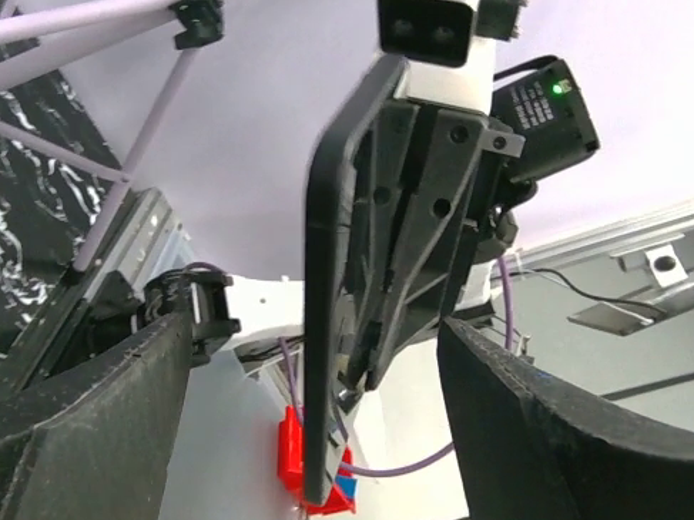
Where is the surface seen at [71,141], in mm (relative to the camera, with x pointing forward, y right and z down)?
(622, -315, -136)

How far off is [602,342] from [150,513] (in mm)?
3384

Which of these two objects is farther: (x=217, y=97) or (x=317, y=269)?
(x=217, y=97)

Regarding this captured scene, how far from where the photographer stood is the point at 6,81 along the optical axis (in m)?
0.414

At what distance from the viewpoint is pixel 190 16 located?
1.254 ft

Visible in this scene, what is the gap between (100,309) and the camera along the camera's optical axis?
0.561 m

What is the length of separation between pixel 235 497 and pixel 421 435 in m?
2.049

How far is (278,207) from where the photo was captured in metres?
0.801

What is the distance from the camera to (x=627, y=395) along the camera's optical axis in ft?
9.417

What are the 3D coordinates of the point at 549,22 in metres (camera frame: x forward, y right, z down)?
(0.652, 0.233, -0.275)

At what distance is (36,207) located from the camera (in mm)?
532

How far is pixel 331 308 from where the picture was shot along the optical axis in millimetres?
140

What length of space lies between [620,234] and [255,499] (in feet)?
2.084

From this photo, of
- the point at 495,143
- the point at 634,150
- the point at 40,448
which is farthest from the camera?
the point at 634,150

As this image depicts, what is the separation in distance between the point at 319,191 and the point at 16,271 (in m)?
0.468

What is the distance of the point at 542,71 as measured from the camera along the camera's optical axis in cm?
31.5

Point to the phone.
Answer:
(331, 271)

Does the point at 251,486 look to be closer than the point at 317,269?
No
